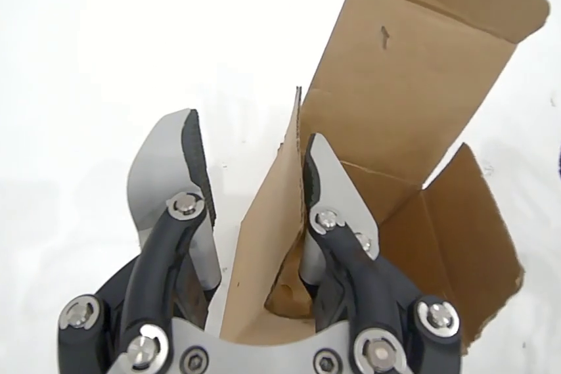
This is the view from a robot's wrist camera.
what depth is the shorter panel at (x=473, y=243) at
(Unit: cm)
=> 12.1 cm
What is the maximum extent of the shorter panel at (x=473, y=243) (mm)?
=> 66 mm
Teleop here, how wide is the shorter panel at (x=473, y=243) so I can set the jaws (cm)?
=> 2.9 cm
